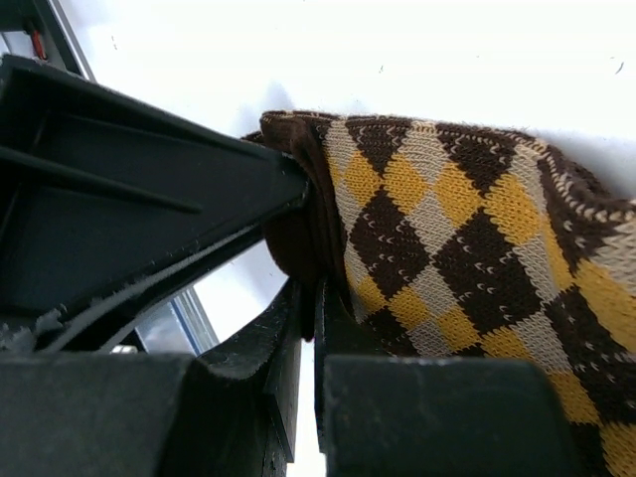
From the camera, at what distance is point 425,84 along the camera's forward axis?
94mm

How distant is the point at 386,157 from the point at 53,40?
378 millimetres

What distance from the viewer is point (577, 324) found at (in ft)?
0.242

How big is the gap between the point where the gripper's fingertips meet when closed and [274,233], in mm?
26

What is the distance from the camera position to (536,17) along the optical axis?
7.1 cm

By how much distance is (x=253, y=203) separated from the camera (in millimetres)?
111

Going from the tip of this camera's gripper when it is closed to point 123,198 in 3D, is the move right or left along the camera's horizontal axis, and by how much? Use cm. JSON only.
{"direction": "left", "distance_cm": 4.8}

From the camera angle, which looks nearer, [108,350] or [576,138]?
[576,138]

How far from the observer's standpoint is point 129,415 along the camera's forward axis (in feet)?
0.101

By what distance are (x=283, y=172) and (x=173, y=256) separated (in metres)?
0.039

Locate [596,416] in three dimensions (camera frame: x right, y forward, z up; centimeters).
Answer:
(5.5, 7.8, -3.6)

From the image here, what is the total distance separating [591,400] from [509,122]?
5.9 centimetres

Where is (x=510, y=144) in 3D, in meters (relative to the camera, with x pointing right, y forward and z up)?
(0.036, 0.076, 0.018)

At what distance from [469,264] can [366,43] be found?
0.063 metres

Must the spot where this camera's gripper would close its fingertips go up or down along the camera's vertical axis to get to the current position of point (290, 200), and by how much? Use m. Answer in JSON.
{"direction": "up", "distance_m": 0.029}

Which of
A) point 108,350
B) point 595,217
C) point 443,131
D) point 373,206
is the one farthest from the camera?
point 108,350

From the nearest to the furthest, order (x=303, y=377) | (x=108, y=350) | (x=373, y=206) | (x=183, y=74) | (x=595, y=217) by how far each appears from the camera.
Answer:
1. (x=303, y=377)
2. (x=595, y=217)
3. (x=373, y=206)
4. (x=108, y=350)
5. (x=183, y=74)

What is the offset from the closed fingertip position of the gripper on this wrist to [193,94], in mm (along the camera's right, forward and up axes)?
(-60, 43, 88)

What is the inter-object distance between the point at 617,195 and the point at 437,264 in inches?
1.61

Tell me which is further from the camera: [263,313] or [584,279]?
[263,313]

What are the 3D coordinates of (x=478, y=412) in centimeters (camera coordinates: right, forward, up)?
(1.2, 3.1, -1.4)

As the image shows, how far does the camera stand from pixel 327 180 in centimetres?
11.8

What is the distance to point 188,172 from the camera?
108 millimetres

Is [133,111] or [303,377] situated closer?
[303,377]

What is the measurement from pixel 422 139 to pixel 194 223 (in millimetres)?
63

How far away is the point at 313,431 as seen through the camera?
0.059 meters

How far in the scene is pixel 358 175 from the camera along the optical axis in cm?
10.8
